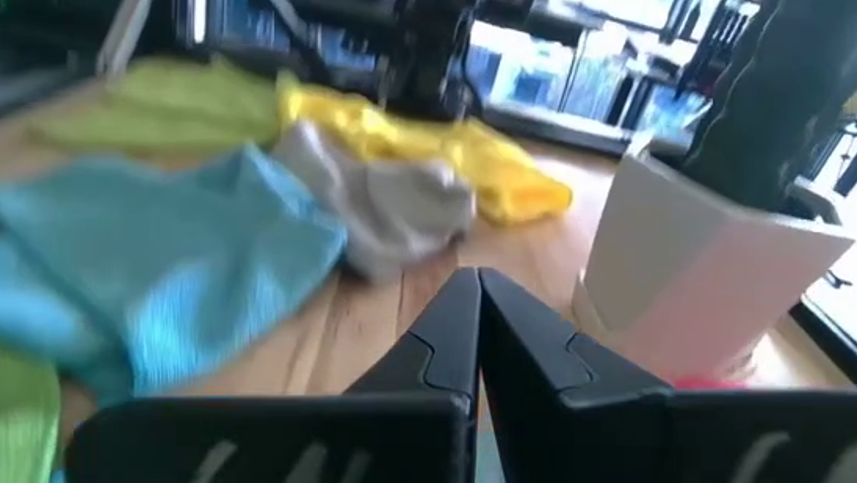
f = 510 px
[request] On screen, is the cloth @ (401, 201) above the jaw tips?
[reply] Yes.
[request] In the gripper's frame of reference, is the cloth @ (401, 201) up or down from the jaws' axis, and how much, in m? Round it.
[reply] In the end effector's frame, the vertical correction needed to align with the cloth @ (401, 201) is 0.09 m down.
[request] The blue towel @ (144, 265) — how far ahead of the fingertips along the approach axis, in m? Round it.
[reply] I'd say 0.18 m.
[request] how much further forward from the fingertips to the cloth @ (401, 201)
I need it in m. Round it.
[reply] I'd say 0.30 m.
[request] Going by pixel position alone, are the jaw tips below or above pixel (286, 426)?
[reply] In the picture, the jaw tips are above pixel (286, 426).
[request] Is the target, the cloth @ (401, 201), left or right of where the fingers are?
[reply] Left, no doubt.
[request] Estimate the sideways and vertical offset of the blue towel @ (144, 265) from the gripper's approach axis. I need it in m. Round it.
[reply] The in-plane displacement from the gripper axis to the blue towel @ (144, 265) amounts to 0.18 m to the left and 0.09 m down.
